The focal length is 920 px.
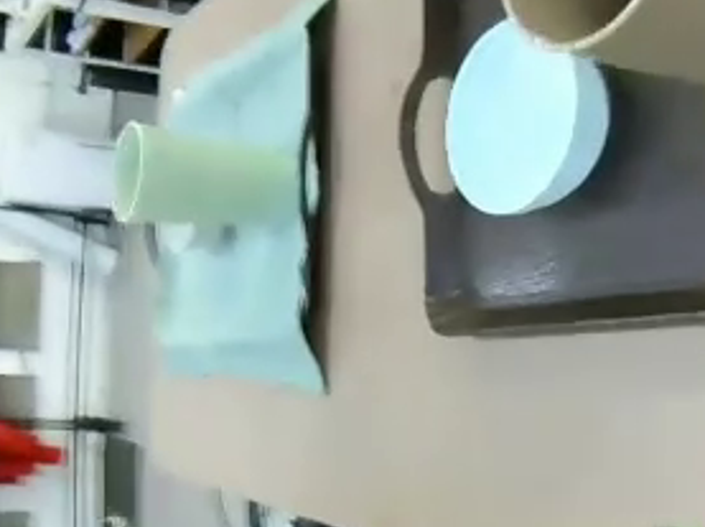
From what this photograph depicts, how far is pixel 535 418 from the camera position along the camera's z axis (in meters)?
0.558

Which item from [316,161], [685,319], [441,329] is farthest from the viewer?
[316,161]

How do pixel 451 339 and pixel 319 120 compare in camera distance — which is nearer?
pixel 451 339

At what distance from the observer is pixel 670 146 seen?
474 millimetres

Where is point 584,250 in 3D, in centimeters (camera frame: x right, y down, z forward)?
(13.5, -0.8, 52.9)

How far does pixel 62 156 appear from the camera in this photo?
4.241 metres

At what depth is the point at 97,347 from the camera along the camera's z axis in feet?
14.012

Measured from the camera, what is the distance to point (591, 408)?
0.517m

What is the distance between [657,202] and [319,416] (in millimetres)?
405

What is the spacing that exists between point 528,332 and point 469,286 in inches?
3.02

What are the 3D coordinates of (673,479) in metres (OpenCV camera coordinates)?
(0.170, 0.114, 0.461)

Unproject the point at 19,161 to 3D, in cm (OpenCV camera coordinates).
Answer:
(-156.8, -48.4, 414.0)

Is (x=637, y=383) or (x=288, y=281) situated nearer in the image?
(x=637, y=383)

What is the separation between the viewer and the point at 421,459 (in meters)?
0.661

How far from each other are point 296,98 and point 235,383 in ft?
1.023

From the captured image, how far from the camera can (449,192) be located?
63.5 cm

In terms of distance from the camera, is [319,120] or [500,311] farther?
[319,120]

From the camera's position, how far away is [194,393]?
3.437 feet

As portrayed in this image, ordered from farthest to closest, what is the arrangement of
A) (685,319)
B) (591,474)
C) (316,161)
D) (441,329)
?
(316,161) > (441,329) > (591,474) > (685,319)

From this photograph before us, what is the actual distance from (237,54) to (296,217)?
0.728ft

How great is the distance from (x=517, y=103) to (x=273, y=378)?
44.6 cm

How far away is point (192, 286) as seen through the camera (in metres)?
1.011

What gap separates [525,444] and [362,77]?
351 mm
